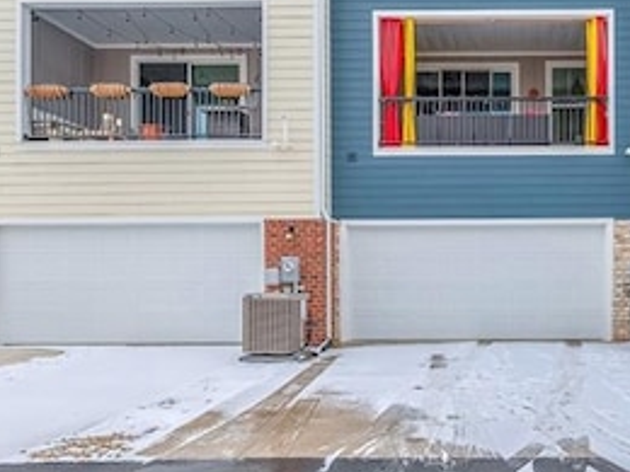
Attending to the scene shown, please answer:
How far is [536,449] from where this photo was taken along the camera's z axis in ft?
18.9

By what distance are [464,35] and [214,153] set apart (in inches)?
197

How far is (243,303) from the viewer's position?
11888 mm

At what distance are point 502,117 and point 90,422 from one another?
8179 millimetres

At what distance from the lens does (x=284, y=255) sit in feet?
41.1

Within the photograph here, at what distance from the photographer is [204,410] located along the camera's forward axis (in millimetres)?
8011

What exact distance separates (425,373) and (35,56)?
9.07 meters

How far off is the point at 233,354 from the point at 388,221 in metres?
3.27

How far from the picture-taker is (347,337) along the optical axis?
41.4ft

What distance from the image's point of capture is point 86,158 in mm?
13417

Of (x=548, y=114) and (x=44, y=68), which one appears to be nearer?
(x=548, y=114)

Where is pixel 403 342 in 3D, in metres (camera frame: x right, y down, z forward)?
(1.50, 1.80, 12.35)

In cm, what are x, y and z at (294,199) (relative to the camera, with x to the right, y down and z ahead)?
(-25, -56, 1260)

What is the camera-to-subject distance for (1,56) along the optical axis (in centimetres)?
1392

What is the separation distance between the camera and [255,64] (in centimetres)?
1578

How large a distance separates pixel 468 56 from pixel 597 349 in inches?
273

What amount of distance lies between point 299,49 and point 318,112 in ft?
3.54

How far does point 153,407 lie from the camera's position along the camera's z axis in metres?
8.22

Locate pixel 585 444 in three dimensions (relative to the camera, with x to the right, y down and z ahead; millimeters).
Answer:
(2240, 1750, 5796)
